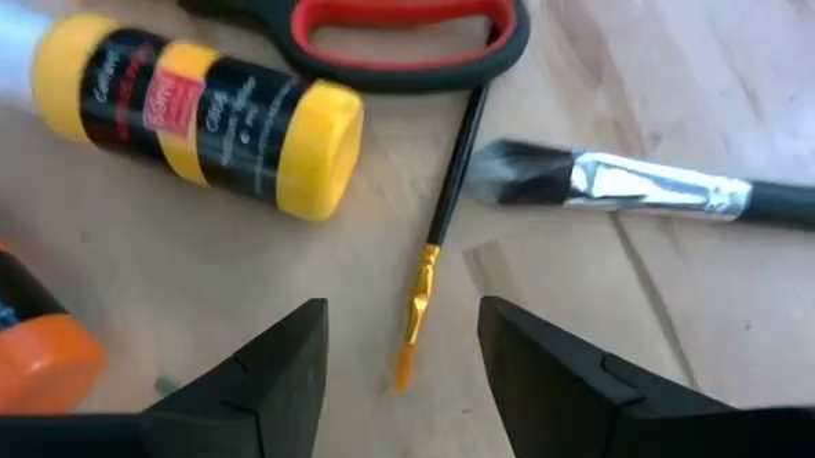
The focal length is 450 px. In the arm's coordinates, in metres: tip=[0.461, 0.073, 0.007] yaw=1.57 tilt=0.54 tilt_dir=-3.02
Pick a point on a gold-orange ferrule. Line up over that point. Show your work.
Gold-orange ferrule: at (417, 298)
Spot straight below the gripper: (415, 323)
Error right in the picture ≈ 0.000 m
Error up in the picture ≈ 0.007 m
Picture right, in the arm's axes = (cos(yaw), sin(yaw)) = (cos(1.57), sin(1.57)) = (0.001, 1.000)
Picture up, in the arm's axes = (-sin(yaw), cos(yaw)) = (-1.000, 0.001)
Move = error right · picture right + error up · picture up = 0.000 · (0.001, 1.000) + 0.007 · (-1.000, 0.001) = (-0.007, 0.000) m
Goal = tip + move = (0.461, 0.073) + (-0.007, 0.000) = (0.454, 0.073) m
Length of the move = √((-0.007)² + 0.000²) = 0.007 m
Already lined up (within 0.02 m)? 0.007 < 0.02, so yes
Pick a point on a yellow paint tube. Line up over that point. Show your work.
Yellow paint tube: at (167, 102)
Spot straight below the gripper: (415, 323)
Error right in the picture ≈ -0.056 m
Error up in the picture ≈ 0.049 m
Picture right, in the arm's axes = (cos(yaw), sin(yaw)) = (cos(1.57), sin(1.57)) = (0.001, 1.000)
Picture up, in the arm's axes = (-sin(yaw), cos(yaw)) = (-1.000, 0.001)
Move = error right · picture right + error up · picture up = -0.056 · (0.001, 1.000) + 0.049 · (-1.000, 0.001) = (-0.049, -0.056) m
Goal = tip + move = (0.461, 0.073) + (-0.049, -0.056) = (0.412, 0.017) m
Length of the move = √((-0.049)² + (-0.056)²) = 0.074 m
Already lined up (within 0.02 m)? 0.074 ≥ 0.02, so no
